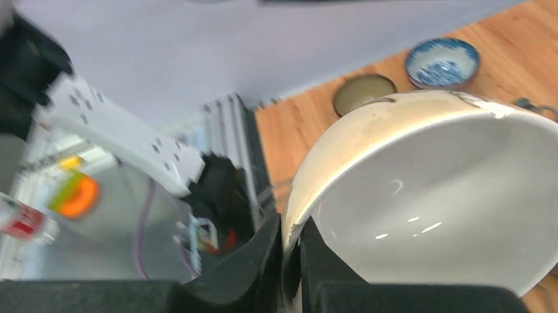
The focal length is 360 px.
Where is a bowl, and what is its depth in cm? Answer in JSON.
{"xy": [442, 63], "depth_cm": 62.7}
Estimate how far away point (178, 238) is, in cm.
63.9
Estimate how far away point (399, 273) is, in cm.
18.5
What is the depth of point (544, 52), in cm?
62.6
